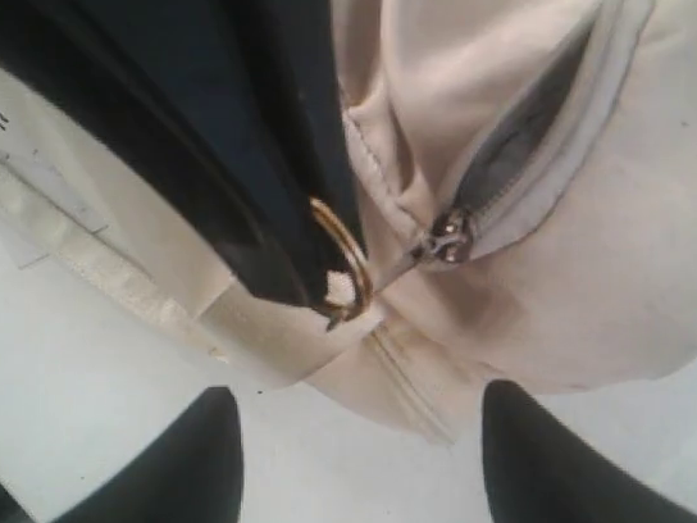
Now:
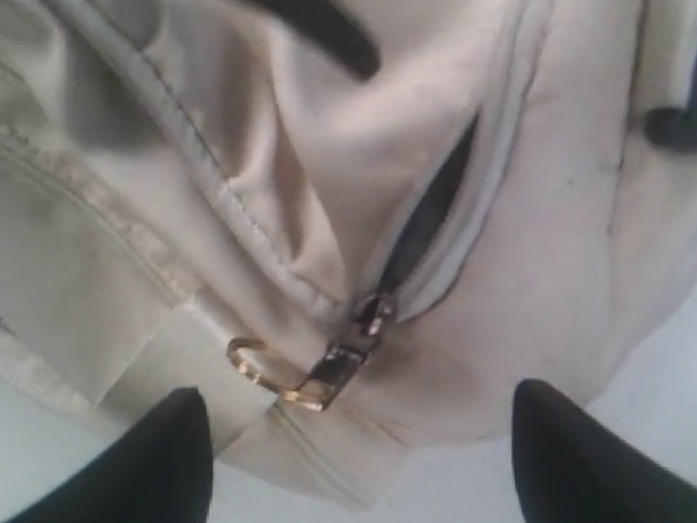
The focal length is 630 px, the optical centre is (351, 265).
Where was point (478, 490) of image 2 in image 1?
hidden
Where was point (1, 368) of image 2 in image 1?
[96, 277]
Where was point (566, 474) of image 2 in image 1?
on the gripper
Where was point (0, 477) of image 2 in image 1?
[82, 380]
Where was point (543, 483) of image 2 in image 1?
on the gripper
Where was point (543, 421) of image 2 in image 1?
on the gripper
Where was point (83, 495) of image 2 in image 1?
on the gripper
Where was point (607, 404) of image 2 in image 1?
[668, 388]
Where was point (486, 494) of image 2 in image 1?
hidden
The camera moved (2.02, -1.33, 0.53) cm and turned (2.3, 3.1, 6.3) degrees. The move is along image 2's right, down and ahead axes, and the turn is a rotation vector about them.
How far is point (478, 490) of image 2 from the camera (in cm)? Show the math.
In image 1: hidden, so can't triangulate
Depth by eye ≈ 33.5 cm
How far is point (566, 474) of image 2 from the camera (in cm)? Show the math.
In image 1: it moves with the camera, so can't triangulate
Depth by eye ≈ 9.4 cm
